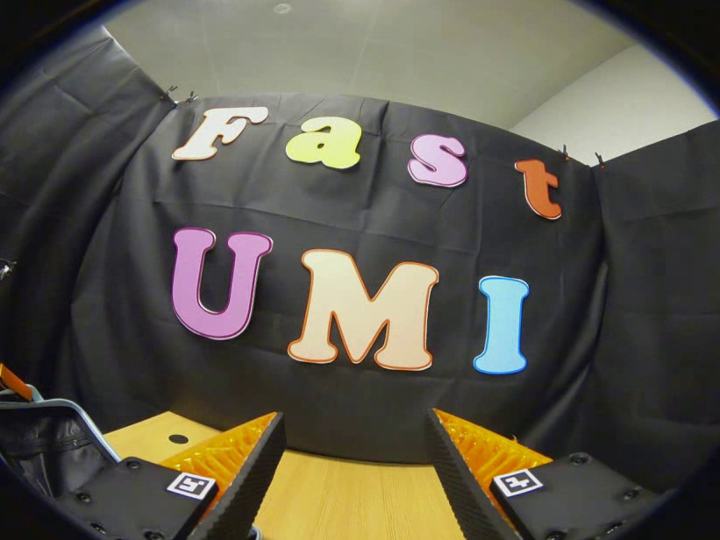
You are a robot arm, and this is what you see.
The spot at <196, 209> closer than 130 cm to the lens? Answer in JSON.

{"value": true}

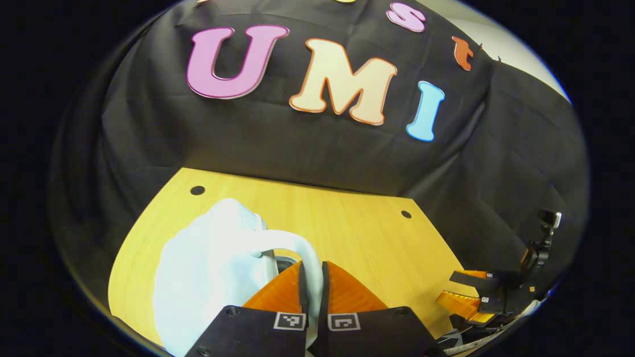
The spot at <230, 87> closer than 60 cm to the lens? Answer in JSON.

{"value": true}

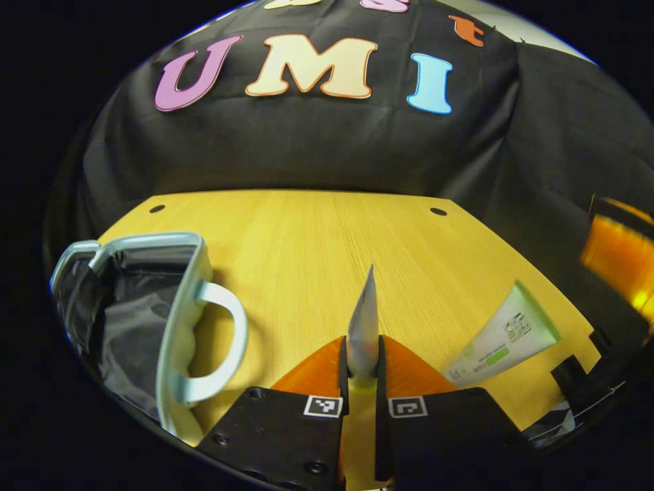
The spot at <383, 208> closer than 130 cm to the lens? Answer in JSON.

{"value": true}

